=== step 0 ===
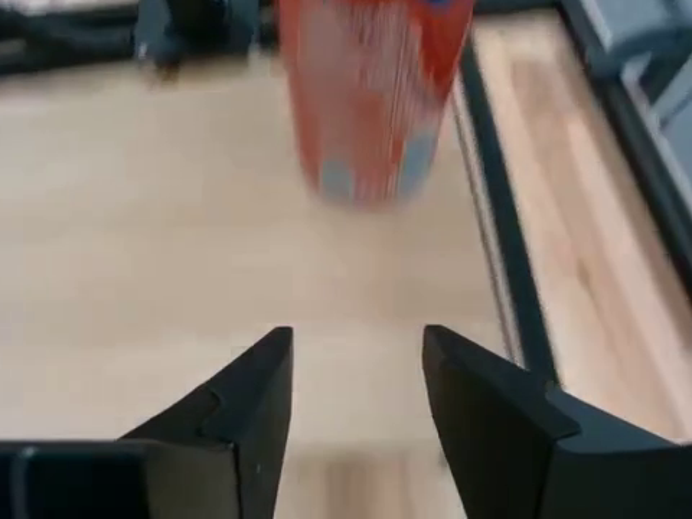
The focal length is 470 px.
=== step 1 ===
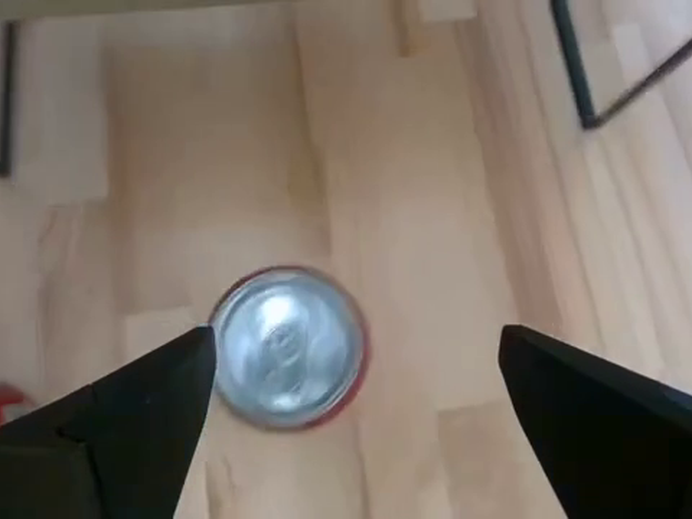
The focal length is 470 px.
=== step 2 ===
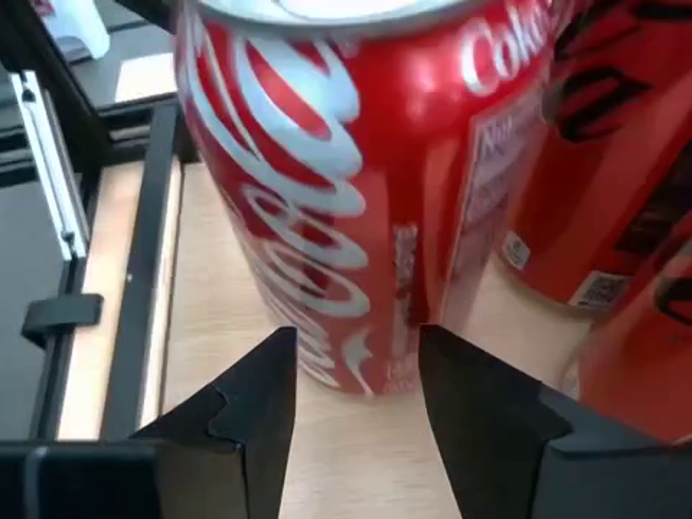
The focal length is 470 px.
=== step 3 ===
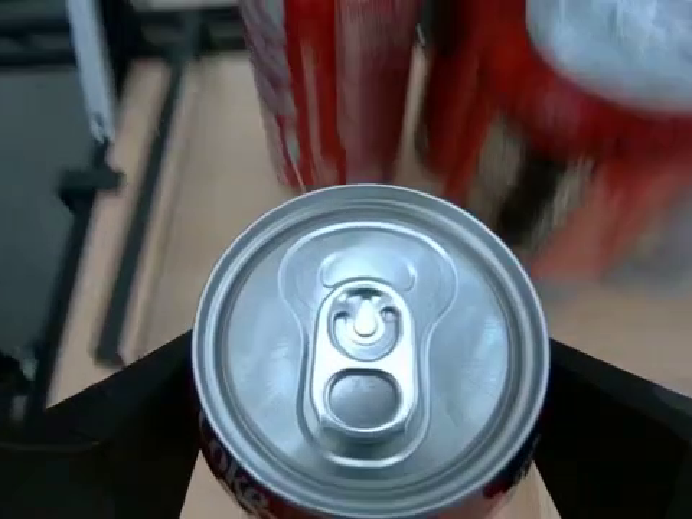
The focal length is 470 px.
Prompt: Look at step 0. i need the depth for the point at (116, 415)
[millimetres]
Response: 188 millimeters

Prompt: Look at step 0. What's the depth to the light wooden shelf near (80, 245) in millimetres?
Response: 223 millimeters

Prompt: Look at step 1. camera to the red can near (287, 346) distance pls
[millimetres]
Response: 283 millimeters

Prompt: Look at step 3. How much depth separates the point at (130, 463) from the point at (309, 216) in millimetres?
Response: 27 millimeters

